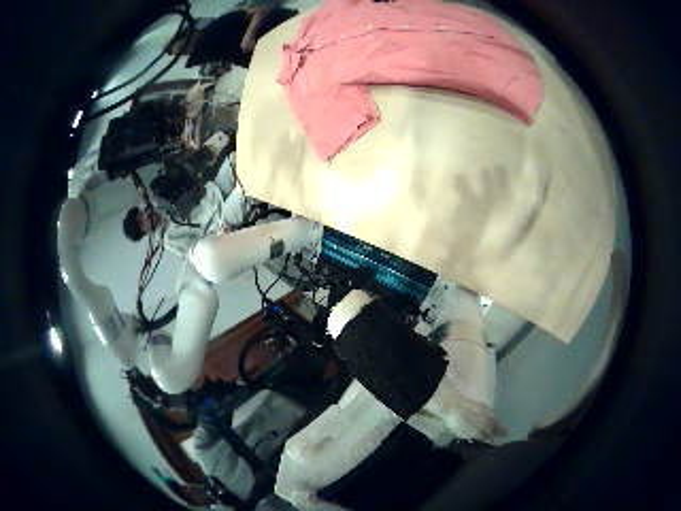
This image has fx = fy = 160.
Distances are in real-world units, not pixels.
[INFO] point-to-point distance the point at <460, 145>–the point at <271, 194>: 51.5 cm.
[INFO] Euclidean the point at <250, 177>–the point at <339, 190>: 42.5 cm.
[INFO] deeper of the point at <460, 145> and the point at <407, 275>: The point at <407, 275>.
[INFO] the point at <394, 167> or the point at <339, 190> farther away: The point at <339, 190>.
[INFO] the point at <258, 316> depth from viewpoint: 149.3 cm.
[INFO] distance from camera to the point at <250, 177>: 54.6 cm.
